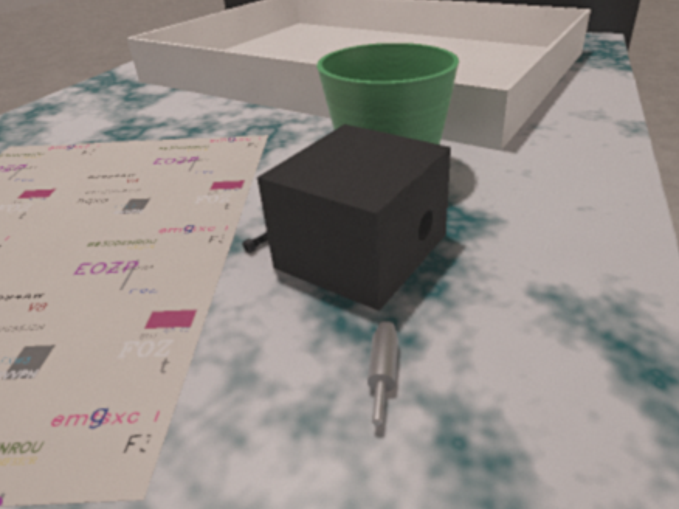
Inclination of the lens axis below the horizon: 36°
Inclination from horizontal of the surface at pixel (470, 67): 0°
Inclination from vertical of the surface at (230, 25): 0°
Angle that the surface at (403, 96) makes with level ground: 80°
